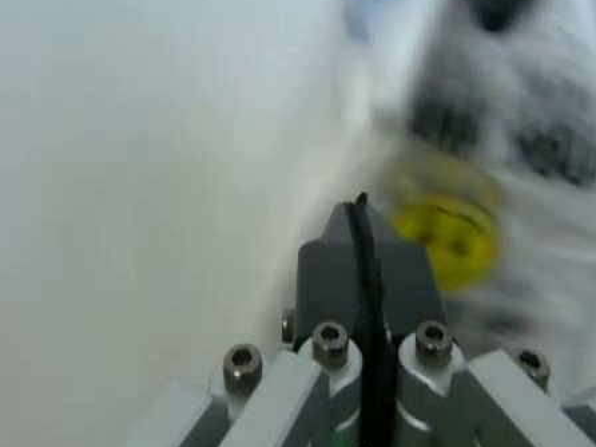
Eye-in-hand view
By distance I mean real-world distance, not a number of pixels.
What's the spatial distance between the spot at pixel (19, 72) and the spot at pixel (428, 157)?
Just about 33.6 cm.

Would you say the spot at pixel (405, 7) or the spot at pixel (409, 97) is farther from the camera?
The more distant is the spot at pixel (409, 97).

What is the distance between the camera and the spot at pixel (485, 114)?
37.2 cm from the camera.

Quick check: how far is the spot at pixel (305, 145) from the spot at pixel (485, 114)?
They're about 16.0 cm apart.

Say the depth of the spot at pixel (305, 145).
Approximately 38.7 cm.

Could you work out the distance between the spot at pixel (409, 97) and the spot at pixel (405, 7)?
Looks like 8.0 cm.

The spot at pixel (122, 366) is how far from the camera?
About 43.5 cm from the camera.

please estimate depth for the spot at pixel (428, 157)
Approximately 38.6 cm.

